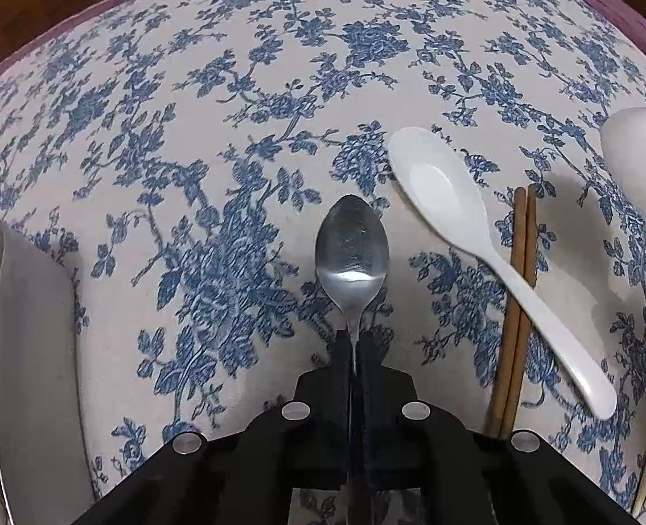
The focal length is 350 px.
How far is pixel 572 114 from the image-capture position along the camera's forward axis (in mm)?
177

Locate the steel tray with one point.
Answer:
(37, 324)

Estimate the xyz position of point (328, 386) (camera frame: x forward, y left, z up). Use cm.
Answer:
(9.4, -0.1, -3.5)

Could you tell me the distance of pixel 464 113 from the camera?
178 millimetres

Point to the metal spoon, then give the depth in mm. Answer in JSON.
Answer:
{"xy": [353, 250], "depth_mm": 133}

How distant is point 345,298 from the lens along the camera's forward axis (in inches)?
5.15

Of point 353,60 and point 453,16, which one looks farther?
point 453,16

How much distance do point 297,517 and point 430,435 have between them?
0.240 feet

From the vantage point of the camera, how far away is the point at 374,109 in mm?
182

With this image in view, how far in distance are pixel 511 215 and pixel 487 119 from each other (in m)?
0.067

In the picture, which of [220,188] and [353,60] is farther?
[353,60]

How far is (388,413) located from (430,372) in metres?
0.048

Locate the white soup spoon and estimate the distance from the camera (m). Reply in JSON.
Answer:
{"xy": [475, 233], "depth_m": 0.139}

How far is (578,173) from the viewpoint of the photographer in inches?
6.15

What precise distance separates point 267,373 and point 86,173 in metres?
0.173

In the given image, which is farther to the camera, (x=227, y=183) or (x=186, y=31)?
(x=186, y=31)

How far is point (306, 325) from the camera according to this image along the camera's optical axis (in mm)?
135

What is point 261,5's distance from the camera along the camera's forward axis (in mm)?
256

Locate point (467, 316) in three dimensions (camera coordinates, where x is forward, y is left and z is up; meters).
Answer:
(0.131, -0.058, -0.022)

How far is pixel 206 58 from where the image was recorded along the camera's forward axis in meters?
0.221
